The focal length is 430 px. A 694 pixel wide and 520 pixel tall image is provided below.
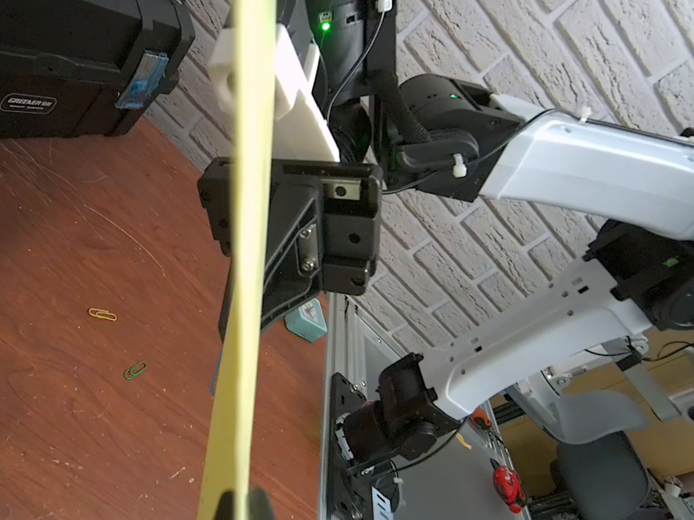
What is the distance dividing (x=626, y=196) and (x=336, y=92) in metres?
0.220

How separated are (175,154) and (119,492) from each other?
455 mm

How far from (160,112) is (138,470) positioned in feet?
1.717

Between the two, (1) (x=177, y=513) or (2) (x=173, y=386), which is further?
(2) (x=173, y=386)

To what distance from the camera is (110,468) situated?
0.298 metres

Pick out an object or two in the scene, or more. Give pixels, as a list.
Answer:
- small teal clock (308, 319)
- sheet (250, 198)

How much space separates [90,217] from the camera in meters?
0.409

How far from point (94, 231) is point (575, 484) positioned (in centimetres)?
176.5

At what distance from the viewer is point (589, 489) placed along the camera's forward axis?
5.373ft

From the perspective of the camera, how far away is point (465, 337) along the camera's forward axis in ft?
1.649

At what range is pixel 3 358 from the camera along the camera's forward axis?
10.61 inches

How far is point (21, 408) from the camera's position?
0.868ft

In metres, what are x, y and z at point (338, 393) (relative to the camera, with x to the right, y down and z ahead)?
(-0.018, 0.171, 0.599)

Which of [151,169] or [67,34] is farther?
[151,169]

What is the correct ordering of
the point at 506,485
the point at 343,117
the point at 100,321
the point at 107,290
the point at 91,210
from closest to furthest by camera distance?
1. the point at 343,117
2. the point at 100,321
3. the point at 107,290
4. the point at 91,210
5. the point at 506,485

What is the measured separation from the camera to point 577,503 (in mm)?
1648

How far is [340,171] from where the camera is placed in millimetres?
247

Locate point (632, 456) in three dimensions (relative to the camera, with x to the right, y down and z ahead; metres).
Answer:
(0.870, 0.582, 1.611)
